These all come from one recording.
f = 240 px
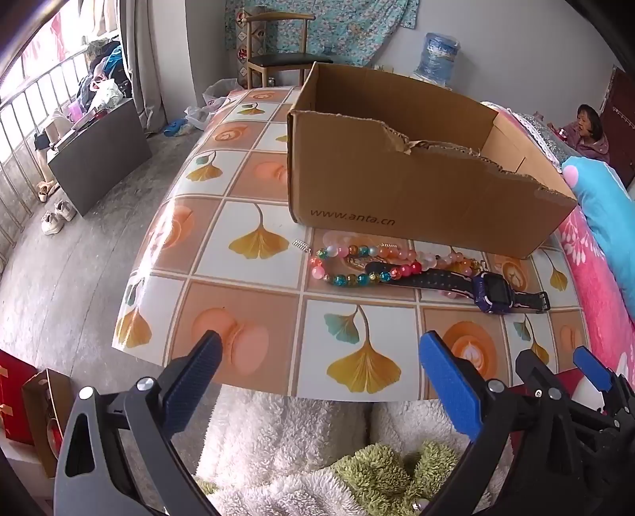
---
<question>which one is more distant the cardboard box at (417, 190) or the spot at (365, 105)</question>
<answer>the spot at (365, 105)</answer>
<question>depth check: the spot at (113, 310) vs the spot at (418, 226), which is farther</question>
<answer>the spot at (113, 310)</answer>
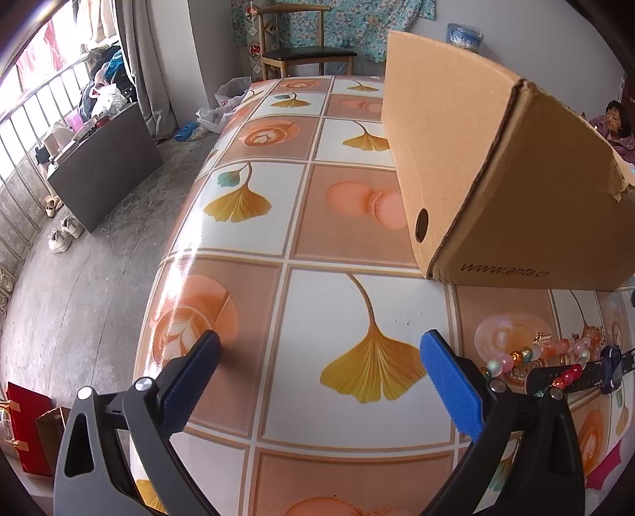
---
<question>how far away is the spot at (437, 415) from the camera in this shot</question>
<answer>0.091 m</answer>
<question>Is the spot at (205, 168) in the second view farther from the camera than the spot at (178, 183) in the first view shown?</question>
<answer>nope</answer>
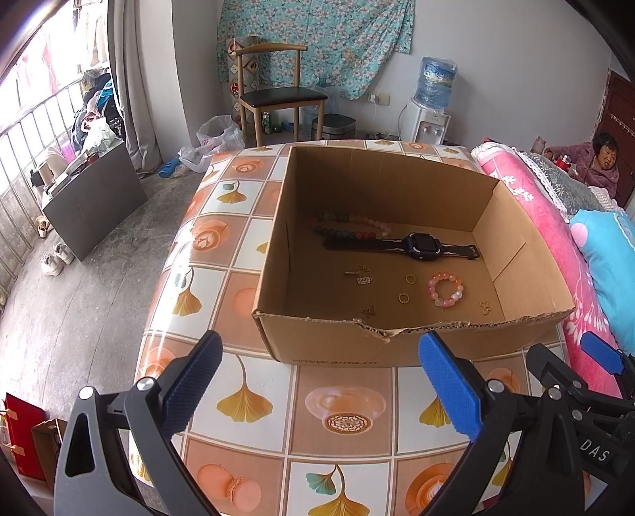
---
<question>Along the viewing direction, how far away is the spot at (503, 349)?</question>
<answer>0.198 m</answer>
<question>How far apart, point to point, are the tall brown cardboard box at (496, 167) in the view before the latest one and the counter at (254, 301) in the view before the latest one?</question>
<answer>0.123 m</answer>
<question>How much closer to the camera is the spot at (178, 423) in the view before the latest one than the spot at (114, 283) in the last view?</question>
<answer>0.714 m</answer>
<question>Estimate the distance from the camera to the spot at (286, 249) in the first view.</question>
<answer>0.211 m</answer>
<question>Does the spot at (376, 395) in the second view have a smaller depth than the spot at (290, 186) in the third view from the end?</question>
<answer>yep</answer>
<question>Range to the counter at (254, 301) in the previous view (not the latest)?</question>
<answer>0.124 m</answer>
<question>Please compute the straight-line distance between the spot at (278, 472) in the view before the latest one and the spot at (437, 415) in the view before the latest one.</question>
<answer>0.078 m</answer>
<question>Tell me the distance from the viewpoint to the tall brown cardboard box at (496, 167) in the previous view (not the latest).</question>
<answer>0.059 m</answer>
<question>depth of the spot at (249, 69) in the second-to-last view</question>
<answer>1.198 m</answer>
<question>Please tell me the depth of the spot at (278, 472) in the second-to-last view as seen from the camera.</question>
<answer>0.079 m</answer>
